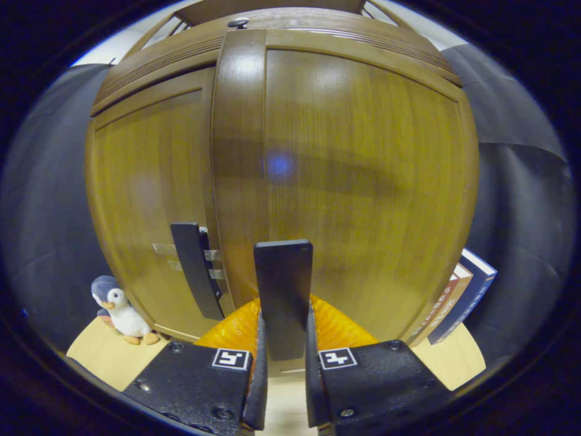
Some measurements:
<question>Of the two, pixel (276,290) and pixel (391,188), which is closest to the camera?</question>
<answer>pixel (276,290)</answer>
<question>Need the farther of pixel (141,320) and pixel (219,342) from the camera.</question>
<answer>pixel (141,320)</answer>
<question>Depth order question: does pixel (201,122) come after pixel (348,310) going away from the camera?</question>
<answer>no</answer>
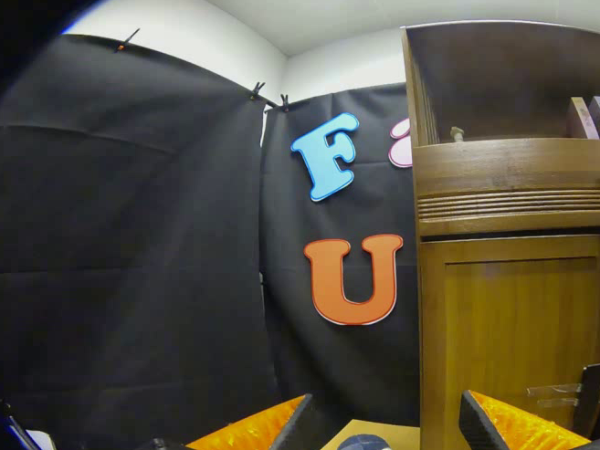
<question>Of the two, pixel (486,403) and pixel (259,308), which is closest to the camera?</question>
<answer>pixel (486,403)</answer>
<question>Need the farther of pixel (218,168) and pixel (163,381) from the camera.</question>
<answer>pixel (218,168)</answer>
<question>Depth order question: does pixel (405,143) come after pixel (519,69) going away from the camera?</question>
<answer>yes</answer>
